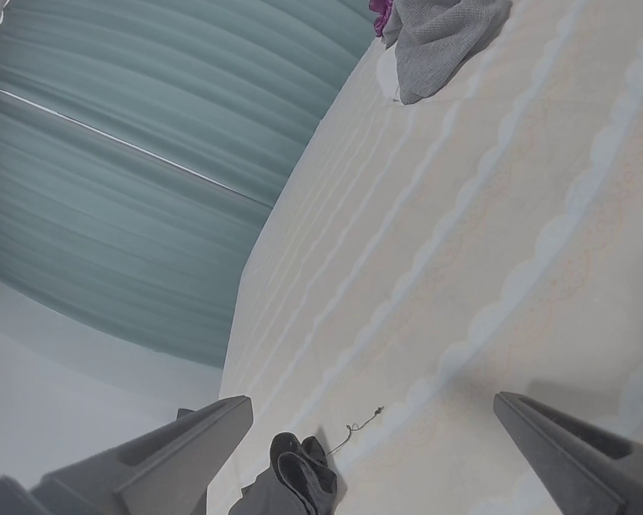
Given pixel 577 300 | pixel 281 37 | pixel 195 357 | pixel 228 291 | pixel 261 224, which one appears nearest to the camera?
pixel 577 300

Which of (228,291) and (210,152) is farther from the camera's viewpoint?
(228,291)

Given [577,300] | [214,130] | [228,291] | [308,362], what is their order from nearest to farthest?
[577,300]
[308,362]
[214,130]
[228,291]

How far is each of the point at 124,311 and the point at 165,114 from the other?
4.989 feet

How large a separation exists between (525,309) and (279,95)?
1.548 metres

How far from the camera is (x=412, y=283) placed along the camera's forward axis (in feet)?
0.601

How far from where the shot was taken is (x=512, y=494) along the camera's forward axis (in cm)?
6.7

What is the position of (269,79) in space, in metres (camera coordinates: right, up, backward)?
(-0.300, 0.937, -1.273)

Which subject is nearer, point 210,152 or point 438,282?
point 438,282

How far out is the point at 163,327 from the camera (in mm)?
2026

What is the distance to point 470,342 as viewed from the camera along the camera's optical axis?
0.398 ft

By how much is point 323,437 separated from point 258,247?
103.4 centimetres

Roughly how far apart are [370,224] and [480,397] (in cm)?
20.7

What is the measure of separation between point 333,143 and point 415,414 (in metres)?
0.631

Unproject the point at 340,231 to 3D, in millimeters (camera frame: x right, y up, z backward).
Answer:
(25, 35, -353)

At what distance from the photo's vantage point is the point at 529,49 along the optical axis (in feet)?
0.467

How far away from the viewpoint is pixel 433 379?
13.4 cm

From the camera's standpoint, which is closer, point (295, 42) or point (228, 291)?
point (295, 42)

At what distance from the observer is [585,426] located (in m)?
0.041

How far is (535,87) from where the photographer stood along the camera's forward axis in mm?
131

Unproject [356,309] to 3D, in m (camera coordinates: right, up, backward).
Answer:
(0.032, -0.048, -0.243)

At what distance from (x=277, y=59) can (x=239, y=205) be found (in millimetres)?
851

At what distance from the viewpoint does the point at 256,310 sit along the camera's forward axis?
0.687 metres
